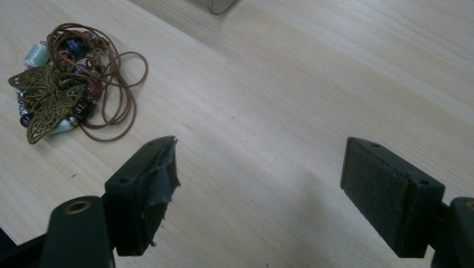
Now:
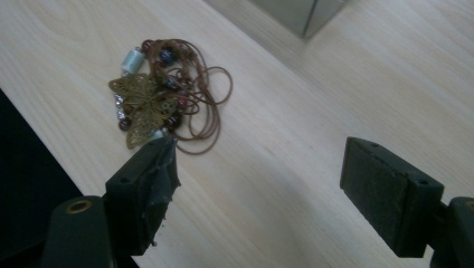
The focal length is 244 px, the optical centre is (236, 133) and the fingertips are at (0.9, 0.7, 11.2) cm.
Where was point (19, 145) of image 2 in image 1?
out of view
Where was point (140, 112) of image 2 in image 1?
[43, 103]
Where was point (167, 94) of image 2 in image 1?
[72, 81]
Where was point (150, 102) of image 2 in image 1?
[54, 92]
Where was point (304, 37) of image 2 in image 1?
[216, 13]
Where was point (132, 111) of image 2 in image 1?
[34, 104]
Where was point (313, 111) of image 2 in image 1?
[232, 82]
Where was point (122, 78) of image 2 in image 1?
[23, 72]
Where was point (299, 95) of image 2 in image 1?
[217, 69]
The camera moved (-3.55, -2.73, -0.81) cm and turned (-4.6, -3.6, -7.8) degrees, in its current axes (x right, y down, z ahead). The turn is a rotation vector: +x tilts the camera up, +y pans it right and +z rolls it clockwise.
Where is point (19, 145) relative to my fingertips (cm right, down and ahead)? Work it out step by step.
Same point in image 1: out of view, so can't triangulate
Depth: about 16.9 cm
Right of the camera: about -15.2 cm
Down from the camera: about 0.8 cm
From the fingertips = (right, down, depth) - fingertips = (-15.2, 0.8, 16.9) - (0.9, 0.7, 11.2) = (-16.1, 0.1, 5.7) cm
Between the fingers? no
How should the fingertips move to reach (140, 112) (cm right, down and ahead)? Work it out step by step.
Same point in image 1: (43, 103)
Lens distortion: small
Without the rotation = (43, 103) rotated by (4.6, 3.6, 7.8) degrees = (71, 60)
Shift in x = 71 - 140 = -69 px
Pixels from centre = 71 - 236 = -165 px
Depth = (focal length * move right - pixels from centre * move ahead) / shift = (244 * (-3.55) - (-165) * (-0.81)) / (-69) = (-866.2 - 133.65) / (-69) = -999.85 / (-69) = 14.5 cm
Right of the camera = (x - centre x) * depth / focal length = (140 - 236) * 14.5 / 244 = -5.7 cm
Down from the camera = (y - centre y) * depth / focal length = (112 - 133) * 14.5 / 244 = -1.2 cm
From the fingertips = (right, down, depth) - fingertips = (-5.7, -1.2, 14.5) - (0.9, 0.7, 11.2) = (-6.6, -1.9, 3.3) cm
Between the fingers? no
